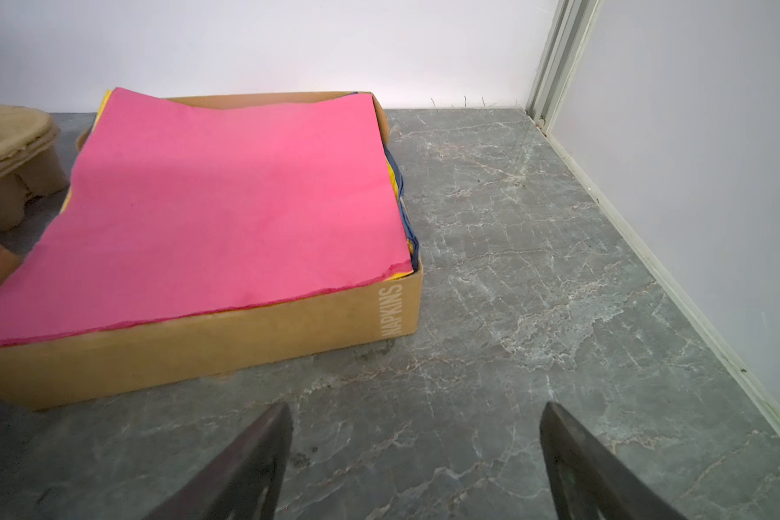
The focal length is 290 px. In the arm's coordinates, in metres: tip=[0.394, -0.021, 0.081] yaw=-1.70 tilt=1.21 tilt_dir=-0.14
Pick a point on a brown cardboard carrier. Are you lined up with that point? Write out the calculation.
Brown cardboard carrier: pixel (94, 365)
Where the gripper would land if it went straight down: (408, 464)
Error right in the image: about -0.144 m
Error up in the image: about 0.030 m
Image right, in the arm's axes = (cos(yaw), sin(yaw)) = (cos(-1.70), sin(-1.70)) = (-0.129, -0.992)
Image up, in the arm's axes = (-sin(yaw), cos(yaw)) = (0.992, -0.129)
Move = error right * image right + error up * image up = -0.144 * (-0.129, -0.992) + 0.030 * (0.992, -0.129) = (0.048, 0.139) m
Goal = tip + move = (0.394, -0.021) + (0.048, 0.139) = (0.442, 0.118) m
Distance to move = sqrt(0.048^2 + 0.139^2) = 0.147 m
Lined up (within 0.02 m)? 0.147 >= 0.02, so no
